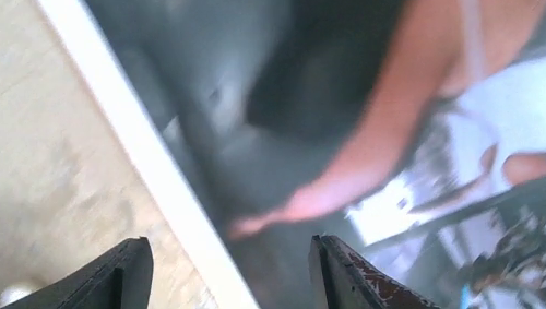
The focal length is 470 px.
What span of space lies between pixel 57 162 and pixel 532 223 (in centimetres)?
22.2

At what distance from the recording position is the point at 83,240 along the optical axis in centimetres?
25.4

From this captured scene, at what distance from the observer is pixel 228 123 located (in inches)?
8.09

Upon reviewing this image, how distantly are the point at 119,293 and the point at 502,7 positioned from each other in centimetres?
15.3

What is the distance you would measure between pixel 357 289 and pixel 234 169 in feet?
0.403

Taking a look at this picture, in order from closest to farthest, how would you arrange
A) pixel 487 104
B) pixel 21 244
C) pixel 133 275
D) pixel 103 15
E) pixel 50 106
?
pixel 133 275 < pixel 487 104 < pixel 103 15 < pixel 50 106 < pixel 21 244

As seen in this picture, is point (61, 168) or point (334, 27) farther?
point (61, 168)

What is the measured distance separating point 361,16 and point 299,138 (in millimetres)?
55

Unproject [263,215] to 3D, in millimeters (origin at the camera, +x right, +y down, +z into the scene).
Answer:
(-5, 29, 220)

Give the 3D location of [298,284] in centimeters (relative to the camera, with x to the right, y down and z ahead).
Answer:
(1.2, 6.4, 23.0)

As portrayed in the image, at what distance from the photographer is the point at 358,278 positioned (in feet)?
0.342

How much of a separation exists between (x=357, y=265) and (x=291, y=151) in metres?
0.096

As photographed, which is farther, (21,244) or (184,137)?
(21,244)

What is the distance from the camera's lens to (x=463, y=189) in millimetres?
193

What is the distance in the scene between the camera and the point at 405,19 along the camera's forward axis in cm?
17.3

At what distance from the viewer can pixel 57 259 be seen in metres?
0.264

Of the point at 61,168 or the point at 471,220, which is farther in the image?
the point at 61,168

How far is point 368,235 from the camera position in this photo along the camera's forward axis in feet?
0.692

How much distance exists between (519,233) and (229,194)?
12.5 centimetres

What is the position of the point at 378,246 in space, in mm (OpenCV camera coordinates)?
(47, 41, 212)

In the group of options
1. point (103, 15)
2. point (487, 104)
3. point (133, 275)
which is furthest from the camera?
point (103, 15)

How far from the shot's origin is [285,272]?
22.9 centimetres

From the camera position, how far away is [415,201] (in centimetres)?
20.0
